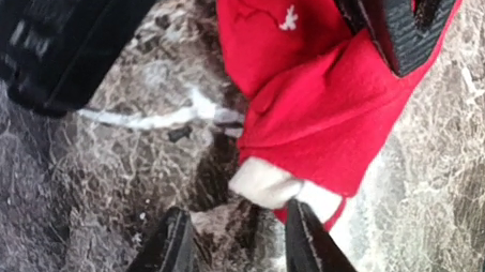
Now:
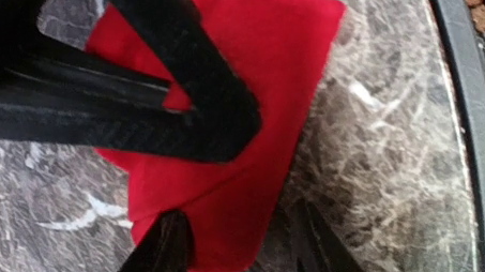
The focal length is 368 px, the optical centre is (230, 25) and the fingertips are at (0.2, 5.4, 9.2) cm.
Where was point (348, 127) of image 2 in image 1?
[456, 97]
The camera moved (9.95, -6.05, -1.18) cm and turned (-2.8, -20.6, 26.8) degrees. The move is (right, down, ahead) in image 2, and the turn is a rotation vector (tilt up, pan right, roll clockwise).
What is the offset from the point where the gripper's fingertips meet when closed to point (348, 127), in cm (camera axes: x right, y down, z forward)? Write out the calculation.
Match in image 1: (456, 97)
Lens distortion: too large to triangulate
Depth ≈ 10.1 cm
Right of the camera ≈ 3.4 cm
Down from the camera ≈ 3.0 cm
From the fingertips = (right, down, depth) - fingertips = (3.4, 3.0, 10.1) - (0.2, 5.4, 9.2) = (3.2, -2.4, 0.9) cm
Between the fingers? no
